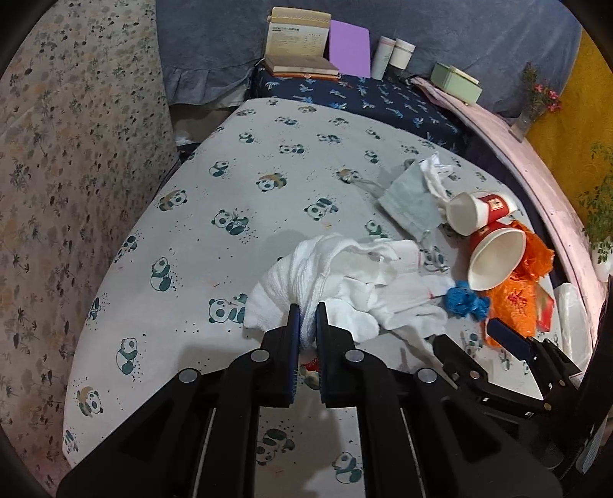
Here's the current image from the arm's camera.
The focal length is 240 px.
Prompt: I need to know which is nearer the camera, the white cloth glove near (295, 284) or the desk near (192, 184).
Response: The white cloth glove is nearer.

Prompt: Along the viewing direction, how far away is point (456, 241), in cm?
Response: Around 26 centimetres.

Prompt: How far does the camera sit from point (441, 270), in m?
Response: Looks like 0.23 metres.

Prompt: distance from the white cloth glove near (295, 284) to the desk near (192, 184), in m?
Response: That's roughly 0.19 metres.

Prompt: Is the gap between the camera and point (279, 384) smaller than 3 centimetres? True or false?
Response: false

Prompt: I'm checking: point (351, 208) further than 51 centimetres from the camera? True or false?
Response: false

